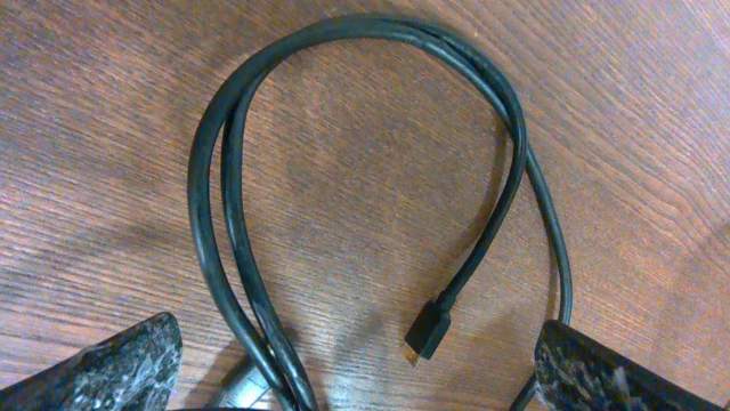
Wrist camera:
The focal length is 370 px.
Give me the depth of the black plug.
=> 165 mm.
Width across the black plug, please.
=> 14 mm.
